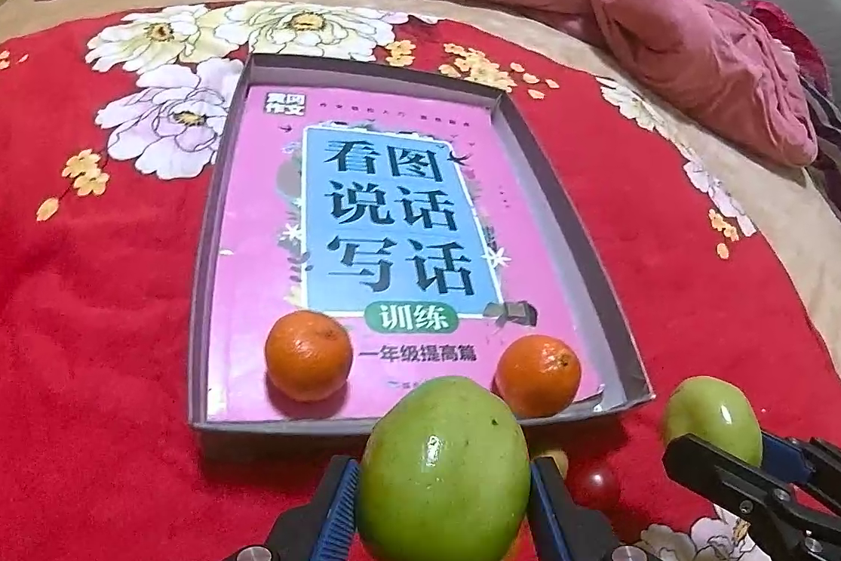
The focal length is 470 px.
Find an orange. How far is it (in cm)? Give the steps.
Position in the image: (307, 348)
Edge pixels: (308, 311), (308, 402)
Apparent size = 402 - 311 = 91 px
Actual size ≈ 3.8 cm
Distance from the camera = focal length * actual size / apparent size = 470 * 3.8 / 91 = 19.6 cm
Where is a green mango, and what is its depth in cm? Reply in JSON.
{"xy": [446, 478], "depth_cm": 9.8}
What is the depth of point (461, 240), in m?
0.291
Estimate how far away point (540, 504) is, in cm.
10.1
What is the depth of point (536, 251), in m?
0.315
